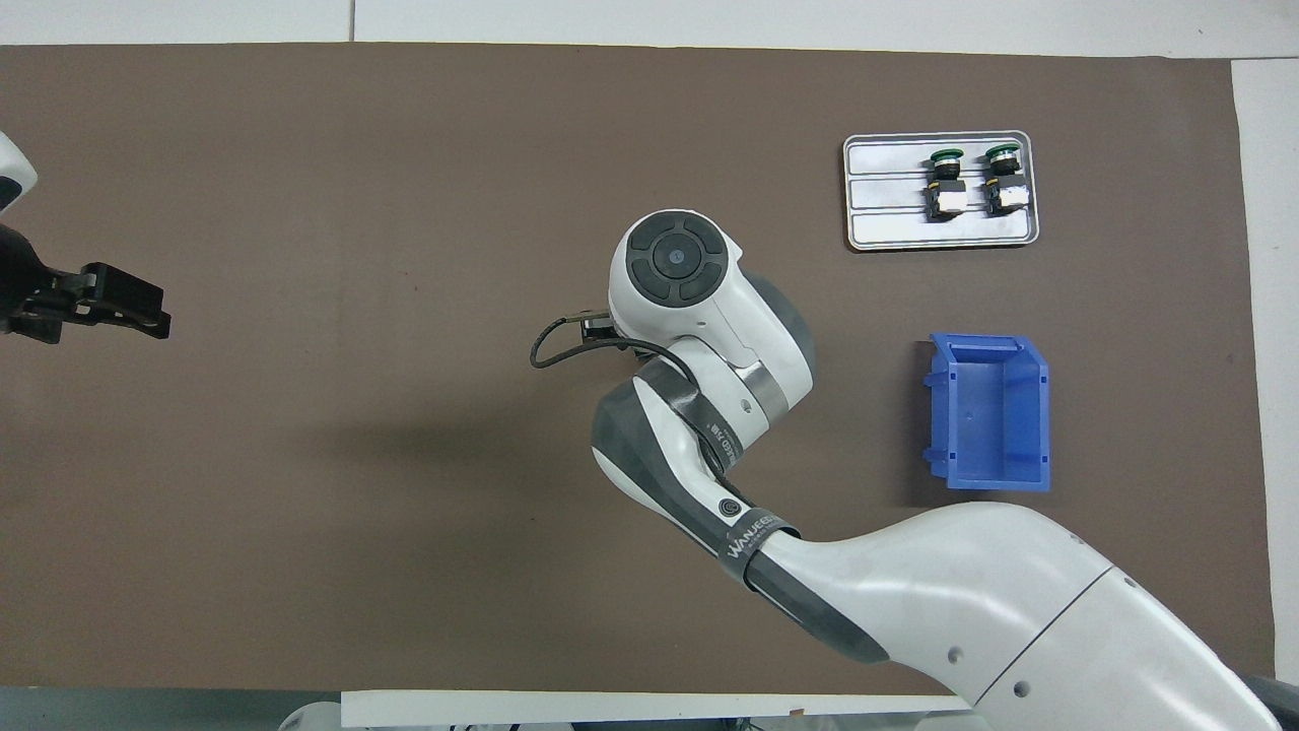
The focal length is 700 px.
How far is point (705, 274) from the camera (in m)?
0.46
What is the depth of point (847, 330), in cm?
85.6
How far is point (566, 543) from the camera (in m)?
0.84
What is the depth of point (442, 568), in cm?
83.4
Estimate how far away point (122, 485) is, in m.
0.84
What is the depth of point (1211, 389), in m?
0.85
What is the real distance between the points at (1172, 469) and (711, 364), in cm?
70.1
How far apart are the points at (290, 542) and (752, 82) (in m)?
0.80
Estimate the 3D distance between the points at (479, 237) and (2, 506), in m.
0.66
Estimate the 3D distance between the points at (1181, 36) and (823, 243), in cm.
53.8
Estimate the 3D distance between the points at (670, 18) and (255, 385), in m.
0.69
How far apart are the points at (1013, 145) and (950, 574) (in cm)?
70.1
